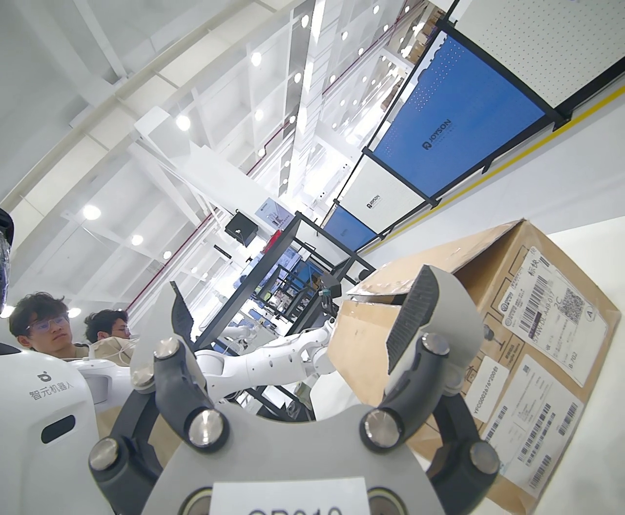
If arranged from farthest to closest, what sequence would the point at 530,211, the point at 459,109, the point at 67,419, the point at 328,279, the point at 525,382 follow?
1. the point at 459,109
2. the point at 530,211
3. the point at 328,279
4. the point at 67,419
5. the point at 525,382

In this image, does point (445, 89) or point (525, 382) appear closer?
point (525, 382)

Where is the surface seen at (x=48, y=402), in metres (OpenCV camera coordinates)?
(-0.376, 0.207, 0.323)

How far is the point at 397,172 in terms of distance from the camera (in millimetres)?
2930

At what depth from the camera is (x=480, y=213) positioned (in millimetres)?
1870

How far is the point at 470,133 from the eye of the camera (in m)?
2.05

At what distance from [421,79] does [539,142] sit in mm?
1070

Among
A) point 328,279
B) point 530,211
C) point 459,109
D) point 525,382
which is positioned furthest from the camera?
point 459,109

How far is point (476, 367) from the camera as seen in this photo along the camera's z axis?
20.3 cm

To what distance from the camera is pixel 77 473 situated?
32.1 cm

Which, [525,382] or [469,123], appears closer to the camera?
[525,382]

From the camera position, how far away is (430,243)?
2.33 meters

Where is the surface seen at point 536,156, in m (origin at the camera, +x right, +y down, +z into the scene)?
(1.720, -0.773, 1.603)

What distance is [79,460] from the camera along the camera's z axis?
1.096ft

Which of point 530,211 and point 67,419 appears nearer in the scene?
point 67,419

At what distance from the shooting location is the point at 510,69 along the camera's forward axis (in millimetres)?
1502

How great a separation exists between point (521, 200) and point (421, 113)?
1259 mm

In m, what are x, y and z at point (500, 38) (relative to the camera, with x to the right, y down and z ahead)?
(1.341, -1.524, 1.397)

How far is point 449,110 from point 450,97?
0.12 meters

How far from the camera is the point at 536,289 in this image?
0.724ft

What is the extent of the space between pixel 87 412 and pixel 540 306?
25.80 inches

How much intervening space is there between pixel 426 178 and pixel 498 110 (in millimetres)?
1040

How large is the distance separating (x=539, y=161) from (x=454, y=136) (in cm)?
81.2
